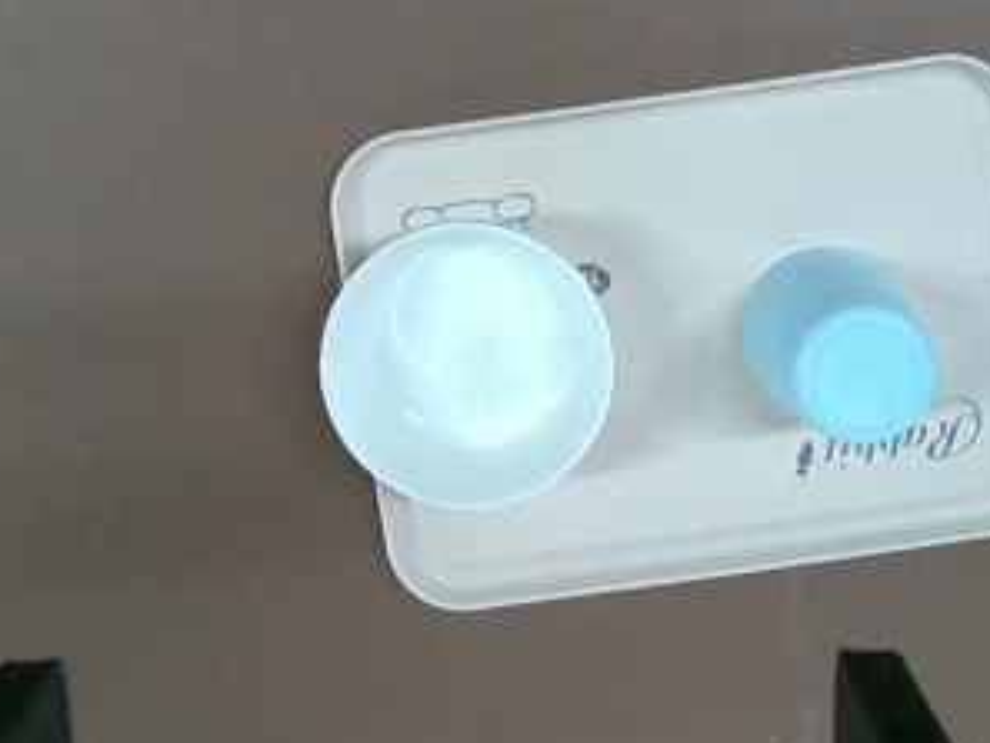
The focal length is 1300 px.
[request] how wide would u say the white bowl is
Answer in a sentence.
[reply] I'd put it at 119 mm.
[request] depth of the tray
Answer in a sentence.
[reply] The camera is 572 mm from the tray.
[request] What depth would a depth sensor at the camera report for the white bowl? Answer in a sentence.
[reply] I'd estimate 567 mm.
